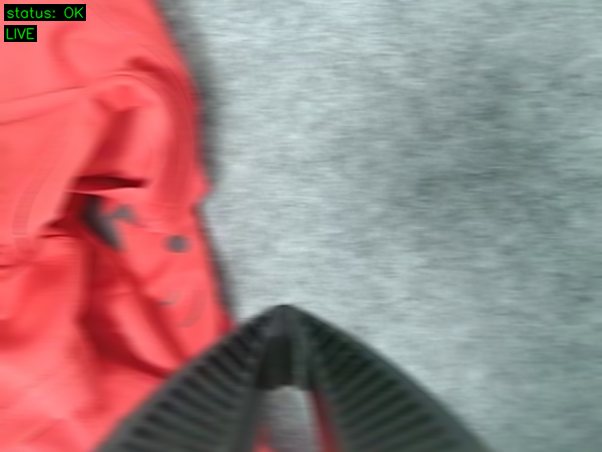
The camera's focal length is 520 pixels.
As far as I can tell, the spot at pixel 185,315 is 22.8 centimeters from the camera.
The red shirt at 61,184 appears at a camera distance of 19.2 centimeters.
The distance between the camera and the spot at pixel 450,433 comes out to 8.3 centimeters.
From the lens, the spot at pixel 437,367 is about 22.2 centimeters away.
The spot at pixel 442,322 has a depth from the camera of 22.3 centimeters.
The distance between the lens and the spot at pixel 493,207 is 22.1 centimeters.
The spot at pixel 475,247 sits 22.1 centimeters from the camera.
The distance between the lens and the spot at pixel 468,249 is 22.2 centimeters.
